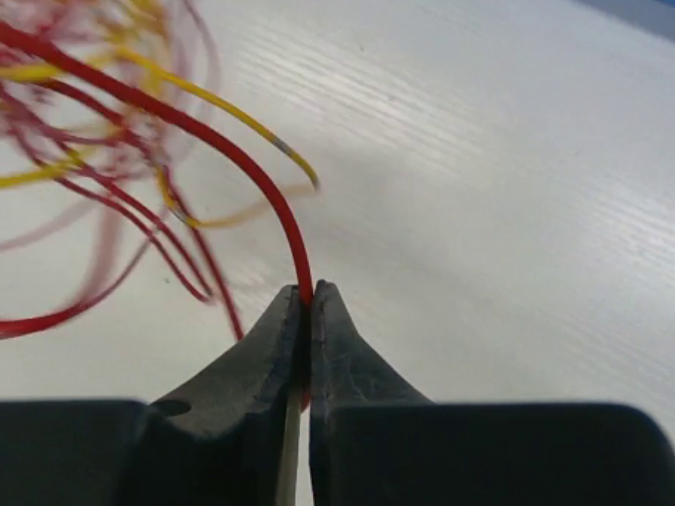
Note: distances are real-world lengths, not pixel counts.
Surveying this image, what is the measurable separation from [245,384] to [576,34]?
23.6 cm

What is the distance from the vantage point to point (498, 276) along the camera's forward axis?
26.5 centimetres

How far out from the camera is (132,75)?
0.308m

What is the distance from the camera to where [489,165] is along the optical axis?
0.264 m

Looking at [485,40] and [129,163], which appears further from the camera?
[129,163]

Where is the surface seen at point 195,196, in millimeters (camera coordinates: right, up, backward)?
(-74, 29, -301)

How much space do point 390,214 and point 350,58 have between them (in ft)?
0.257

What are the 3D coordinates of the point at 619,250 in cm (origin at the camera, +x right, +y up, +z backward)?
(12.2, 0.1, -25.2)

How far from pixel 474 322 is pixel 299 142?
0.120 meters

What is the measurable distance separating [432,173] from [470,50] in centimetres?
5.9

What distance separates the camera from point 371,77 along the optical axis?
0.906 ft

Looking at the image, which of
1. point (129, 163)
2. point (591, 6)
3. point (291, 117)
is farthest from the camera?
point (129, 163)

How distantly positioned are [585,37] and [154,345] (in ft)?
0.849

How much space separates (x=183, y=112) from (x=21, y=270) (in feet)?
0.443

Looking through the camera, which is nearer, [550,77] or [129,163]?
[550,77]

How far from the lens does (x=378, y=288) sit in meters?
0.280

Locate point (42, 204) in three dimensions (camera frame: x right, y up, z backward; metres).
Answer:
(-0.168, 0.028, -0.326)

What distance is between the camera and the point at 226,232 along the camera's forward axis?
297mm

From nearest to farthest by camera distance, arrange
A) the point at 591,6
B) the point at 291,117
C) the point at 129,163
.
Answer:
the point at 591,6
the point at 291,117
the point at 129,163

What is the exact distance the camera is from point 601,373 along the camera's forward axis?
0.256 metres

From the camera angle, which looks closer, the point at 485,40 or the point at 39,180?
the point at 485,40

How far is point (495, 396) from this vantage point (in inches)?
10.54

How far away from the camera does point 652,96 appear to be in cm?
24.6
